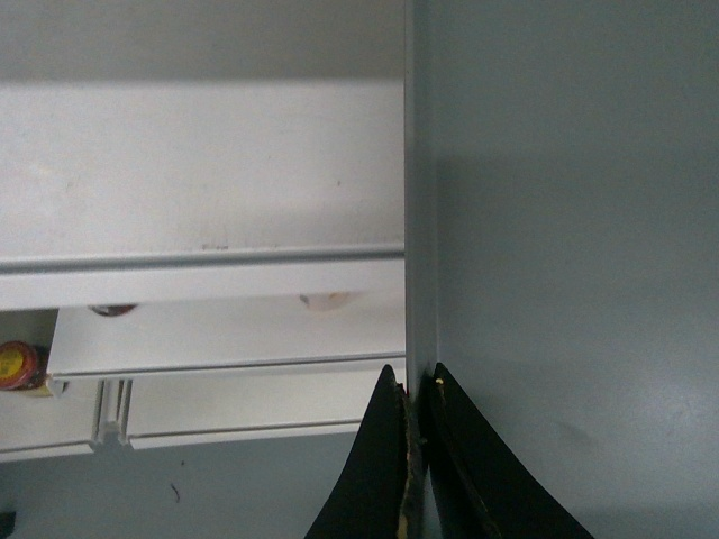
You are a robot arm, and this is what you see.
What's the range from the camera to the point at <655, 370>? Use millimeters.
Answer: 109 mm or so.
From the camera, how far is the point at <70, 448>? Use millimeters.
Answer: I'd estimate 740 mm.
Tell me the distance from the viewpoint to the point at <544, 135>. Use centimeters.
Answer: 12.2 cm.
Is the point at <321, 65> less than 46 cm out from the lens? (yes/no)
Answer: Yes.
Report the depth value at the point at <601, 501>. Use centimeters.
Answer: Estimated at 10.3 cm.
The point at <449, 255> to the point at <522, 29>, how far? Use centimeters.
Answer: Best guess: 7.1 cm.
